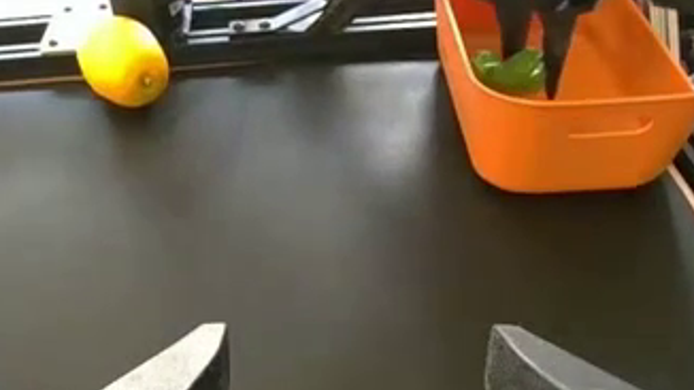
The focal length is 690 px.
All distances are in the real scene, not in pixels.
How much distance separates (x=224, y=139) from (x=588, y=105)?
234mm

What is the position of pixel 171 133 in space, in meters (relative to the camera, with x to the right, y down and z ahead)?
(-0.124, -0.043, 0.480)

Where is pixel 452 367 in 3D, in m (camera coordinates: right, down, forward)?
(0.051, 0.085, 0.339)

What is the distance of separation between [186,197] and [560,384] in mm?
372

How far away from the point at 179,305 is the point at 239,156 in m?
0.13

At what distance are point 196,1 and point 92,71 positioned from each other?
0.431ft

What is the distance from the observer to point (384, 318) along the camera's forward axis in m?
0.36

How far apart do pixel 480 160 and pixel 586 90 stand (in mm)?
127

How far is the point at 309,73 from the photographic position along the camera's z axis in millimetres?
533

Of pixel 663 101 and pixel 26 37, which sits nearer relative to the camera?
pixel 663 101

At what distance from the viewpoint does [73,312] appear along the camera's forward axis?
1.193 feet

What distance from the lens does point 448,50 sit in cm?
47.1

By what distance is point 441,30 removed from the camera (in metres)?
0.49

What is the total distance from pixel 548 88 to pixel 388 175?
0.384ft

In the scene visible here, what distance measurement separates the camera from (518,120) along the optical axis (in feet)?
1.25

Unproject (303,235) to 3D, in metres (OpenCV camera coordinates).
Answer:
(-0.026, 0.024, 0.406)

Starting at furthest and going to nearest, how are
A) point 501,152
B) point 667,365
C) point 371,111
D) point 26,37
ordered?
point 26,37, point 371,111, point 501,152, point 667,365

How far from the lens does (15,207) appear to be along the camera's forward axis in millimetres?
425

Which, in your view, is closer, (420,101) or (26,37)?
(420,101)

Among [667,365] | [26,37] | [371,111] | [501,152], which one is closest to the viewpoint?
[667,365]

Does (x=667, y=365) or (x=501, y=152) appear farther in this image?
(x=501, y=152)

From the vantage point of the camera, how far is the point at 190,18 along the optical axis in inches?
21.99

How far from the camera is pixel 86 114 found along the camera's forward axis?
0.50 m
